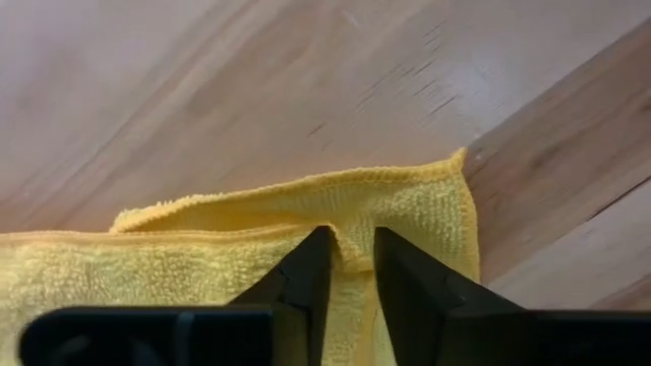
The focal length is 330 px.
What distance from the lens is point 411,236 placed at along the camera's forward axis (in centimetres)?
10.7

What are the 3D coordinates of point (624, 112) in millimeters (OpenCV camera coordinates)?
(95, -24, 105)

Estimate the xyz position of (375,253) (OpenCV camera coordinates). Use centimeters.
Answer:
(1.4, 2.0, 9.9)

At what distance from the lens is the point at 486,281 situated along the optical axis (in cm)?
11.7

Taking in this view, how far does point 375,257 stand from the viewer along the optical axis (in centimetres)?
9.9

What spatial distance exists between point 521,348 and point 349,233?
0.243 ft

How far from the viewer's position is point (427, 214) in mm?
103

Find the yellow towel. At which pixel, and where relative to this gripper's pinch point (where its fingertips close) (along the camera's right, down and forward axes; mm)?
(353, 252), offset (-2, 3, 1)

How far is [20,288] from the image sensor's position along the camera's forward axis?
11.7cm

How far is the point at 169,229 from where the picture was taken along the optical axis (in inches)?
4.51

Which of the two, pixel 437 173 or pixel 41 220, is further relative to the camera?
pixel 41 220

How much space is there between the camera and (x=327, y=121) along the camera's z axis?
11.3cm

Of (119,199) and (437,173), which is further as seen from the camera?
(119,199)

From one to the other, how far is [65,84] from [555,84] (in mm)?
169

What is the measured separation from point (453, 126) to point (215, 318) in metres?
0.099

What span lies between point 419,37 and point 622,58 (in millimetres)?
63

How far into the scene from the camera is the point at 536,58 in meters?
0.105
